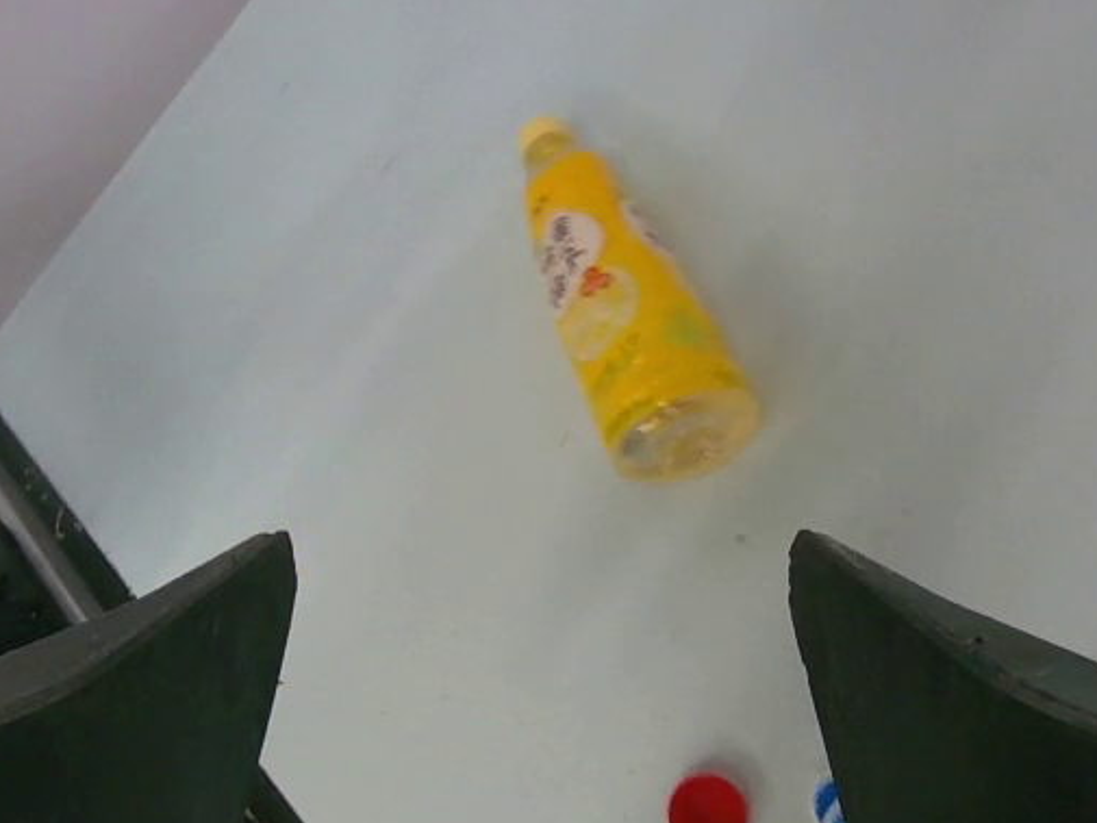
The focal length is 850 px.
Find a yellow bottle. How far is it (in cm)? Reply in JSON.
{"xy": [674, 404], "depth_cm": 34.7}
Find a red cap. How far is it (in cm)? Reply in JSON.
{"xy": [707, 811], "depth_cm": 34.8}
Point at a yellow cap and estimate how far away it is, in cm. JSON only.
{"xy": [544, 127], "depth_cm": 46.4}
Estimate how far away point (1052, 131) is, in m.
0.386
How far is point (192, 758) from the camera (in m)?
0.106
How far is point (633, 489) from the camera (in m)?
0.414
